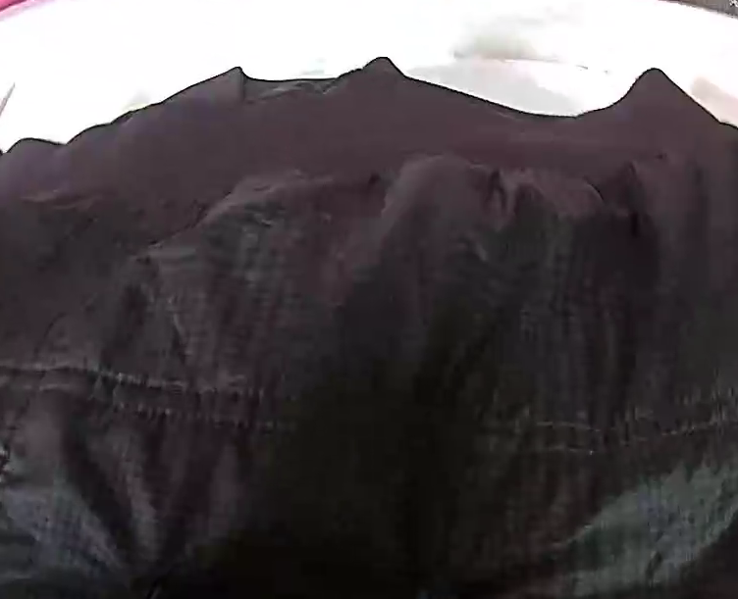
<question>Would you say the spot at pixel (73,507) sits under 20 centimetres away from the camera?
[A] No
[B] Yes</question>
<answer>[B]</answer>
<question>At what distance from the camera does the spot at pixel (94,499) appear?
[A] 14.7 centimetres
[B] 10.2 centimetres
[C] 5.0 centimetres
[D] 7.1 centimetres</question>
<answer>[B]</answer>
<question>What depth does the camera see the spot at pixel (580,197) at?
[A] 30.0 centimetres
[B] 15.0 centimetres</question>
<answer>[B]</answer>
